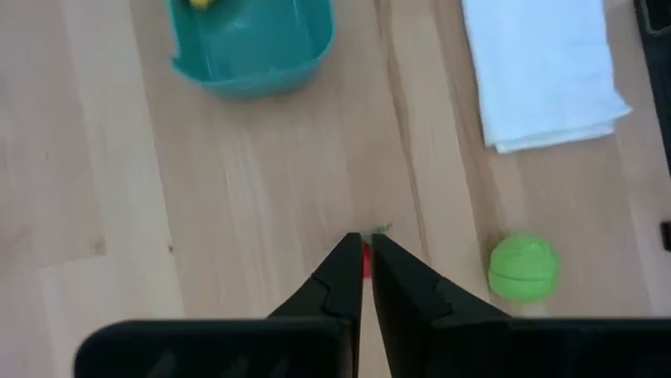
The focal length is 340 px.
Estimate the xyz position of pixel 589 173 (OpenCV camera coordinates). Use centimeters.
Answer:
(20.8, -1.5, 27.8)

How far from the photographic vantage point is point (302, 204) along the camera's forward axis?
258 mm

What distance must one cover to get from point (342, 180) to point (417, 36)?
132mm

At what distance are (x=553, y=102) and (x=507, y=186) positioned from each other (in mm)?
74

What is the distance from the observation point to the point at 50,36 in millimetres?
248

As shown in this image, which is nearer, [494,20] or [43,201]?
[43,201]

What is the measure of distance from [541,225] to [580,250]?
0.04 metres

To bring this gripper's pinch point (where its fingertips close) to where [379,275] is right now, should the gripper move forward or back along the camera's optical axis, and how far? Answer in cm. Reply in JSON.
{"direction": "back", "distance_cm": 1.8}

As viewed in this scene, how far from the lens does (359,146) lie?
0.26 m

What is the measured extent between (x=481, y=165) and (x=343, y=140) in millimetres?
113

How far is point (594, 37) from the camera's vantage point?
27.5 centimetres

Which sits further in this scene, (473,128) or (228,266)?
(473,128)

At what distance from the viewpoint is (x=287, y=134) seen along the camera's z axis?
0.26m

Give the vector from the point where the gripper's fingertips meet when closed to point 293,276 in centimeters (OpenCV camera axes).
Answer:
(-4.4, 4.4, 14.4)

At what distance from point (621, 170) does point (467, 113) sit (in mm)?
141

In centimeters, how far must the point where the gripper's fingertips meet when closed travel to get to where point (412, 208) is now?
16.2

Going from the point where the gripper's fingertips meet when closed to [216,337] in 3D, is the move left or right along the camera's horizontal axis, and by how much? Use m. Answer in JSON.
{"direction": "left", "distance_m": 0.023}

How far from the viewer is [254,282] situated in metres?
0.25

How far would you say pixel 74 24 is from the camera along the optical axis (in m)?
0.25

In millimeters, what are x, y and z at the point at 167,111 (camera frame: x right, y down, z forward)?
(-128, -60, 252)

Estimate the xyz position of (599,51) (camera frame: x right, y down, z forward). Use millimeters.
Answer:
(212, -114, 273)

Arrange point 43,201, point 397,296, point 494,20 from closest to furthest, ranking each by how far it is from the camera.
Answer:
1. point 397,296
2. point 43,201
3. point 494,20

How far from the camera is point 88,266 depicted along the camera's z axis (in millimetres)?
241

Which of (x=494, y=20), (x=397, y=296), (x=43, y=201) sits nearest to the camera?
(x=397, y=296)

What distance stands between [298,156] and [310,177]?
1.9 cm

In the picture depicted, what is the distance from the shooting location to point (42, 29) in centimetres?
24.8

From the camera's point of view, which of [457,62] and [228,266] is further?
[457,62]
